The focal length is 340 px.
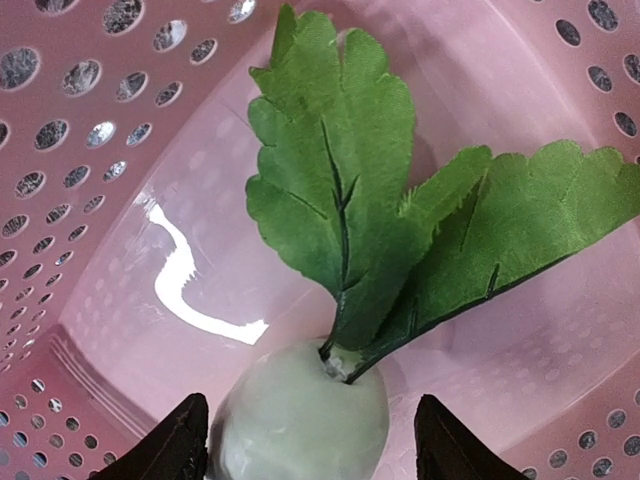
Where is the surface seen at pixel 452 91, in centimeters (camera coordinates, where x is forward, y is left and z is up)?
(8.7, -4.1, 4.3)

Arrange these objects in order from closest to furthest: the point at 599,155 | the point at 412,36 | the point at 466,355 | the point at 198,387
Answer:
the point at 599,155
the point at 412,36
the point at 466,355
the point at 198,387

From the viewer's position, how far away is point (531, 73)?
0.262 ft

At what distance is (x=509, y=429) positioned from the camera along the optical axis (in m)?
0.118

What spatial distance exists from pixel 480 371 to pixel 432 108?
0.094 metres

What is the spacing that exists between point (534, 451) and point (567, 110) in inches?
5.42

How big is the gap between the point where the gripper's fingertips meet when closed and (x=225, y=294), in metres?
0.052

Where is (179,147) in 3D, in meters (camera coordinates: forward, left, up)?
(0.105, 0.044, 0.031)

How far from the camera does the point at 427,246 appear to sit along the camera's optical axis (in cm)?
7.6

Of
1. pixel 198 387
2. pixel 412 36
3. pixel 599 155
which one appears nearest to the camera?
pixel 599 155

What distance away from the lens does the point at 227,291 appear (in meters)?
0.119

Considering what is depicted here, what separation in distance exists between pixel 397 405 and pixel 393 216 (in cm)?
8.5

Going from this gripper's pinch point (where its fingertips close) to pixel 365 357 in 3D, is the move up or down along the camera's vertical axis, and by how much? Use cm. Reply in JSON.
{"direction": "up", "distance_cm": 2.0}

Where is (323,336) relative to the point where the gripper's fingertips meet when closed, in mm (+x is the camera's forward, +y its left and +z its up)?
(24, -4, 18)

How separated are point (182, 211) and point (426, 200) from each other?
0.081 meters

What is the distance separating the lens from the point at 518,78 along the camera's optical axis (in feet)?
0.267

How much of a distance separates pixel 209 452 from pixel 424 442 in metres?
0.062

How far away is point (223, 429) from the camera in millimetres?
83

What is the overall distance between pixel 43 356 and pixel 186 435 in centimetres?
14.6

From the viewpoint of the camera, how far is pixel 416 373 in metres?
0.116

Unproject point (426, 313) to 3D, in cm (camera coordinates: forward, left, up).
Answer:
(8.3, -2.9, -1.8)

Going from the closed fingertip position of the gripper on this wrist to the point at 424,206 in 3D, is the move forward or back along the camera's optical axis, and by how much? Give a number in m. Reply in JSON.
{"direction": "back", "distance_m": 0.020}

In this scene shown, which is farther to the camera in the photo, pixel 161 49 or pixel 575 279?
pixel 575 279

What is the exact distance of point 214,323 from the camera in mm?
124

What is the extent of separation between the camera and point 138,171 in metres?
0.102

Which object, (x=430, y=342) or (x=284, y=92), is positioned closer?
(x=284, y=92)

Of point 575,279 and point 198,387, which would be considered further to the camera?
point 198,387
